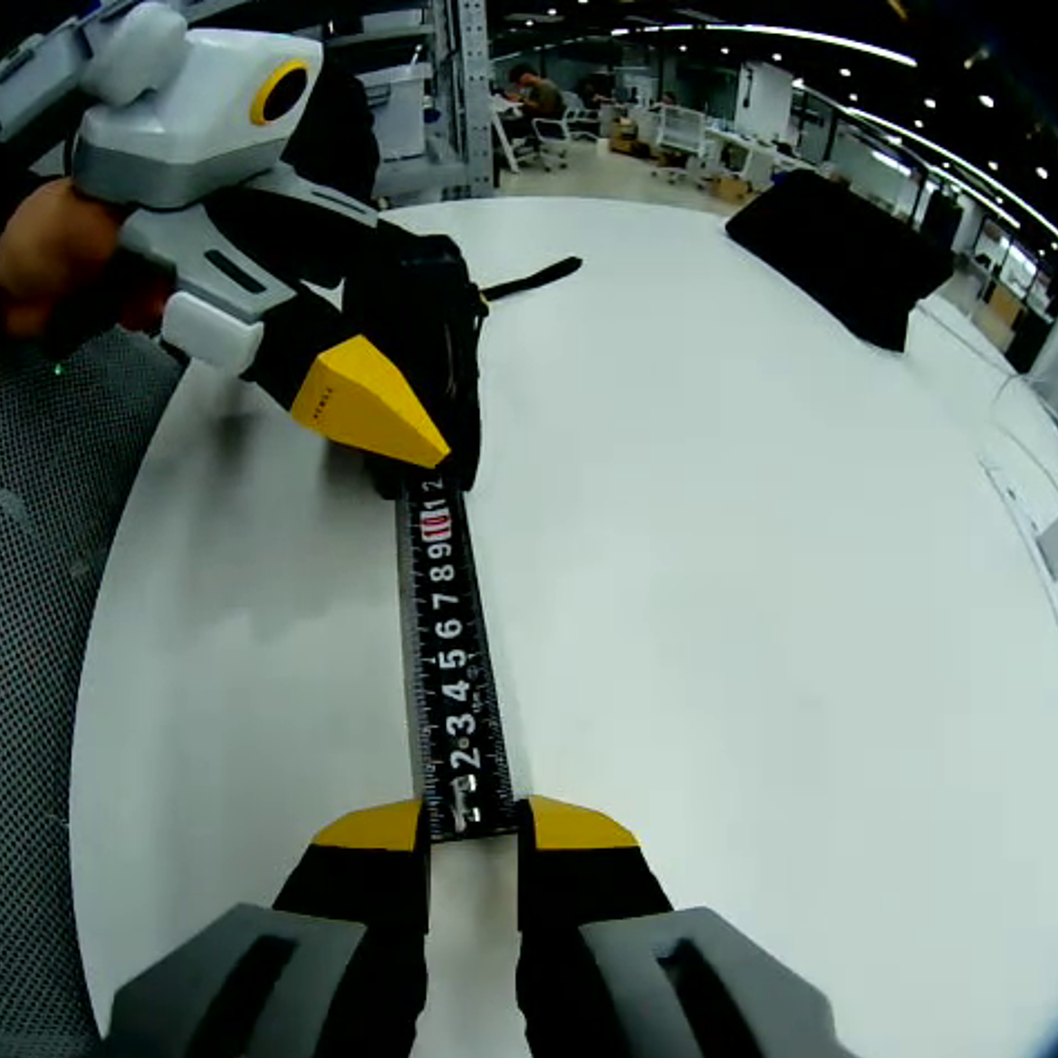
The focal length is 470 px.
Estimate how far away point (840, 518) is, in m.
0.165
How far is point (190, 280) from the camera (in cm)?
10.3
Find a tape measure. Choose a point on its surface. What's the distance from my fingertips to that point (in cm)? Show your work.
Where the fingertips would meet: pixel (488, 779), depth ~ 12.5 cm
Tape measure: pixel (458, 742), depth ~ 11.0 cm
Forward = object depth - fingertip depth = 11.0 - 12.5 = -1.5 cm
Right of the fingertips ~ -0.8 cm
Down from the fingertips ~ -1.8 cm
Total distance = sqrt(forward**2 + right**2 + down**2) = sqrt((-1.5)**2 + (-0.8)**2 + (-1.8)**2) = 2.5 cm
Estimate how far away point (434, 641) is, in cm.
12.4
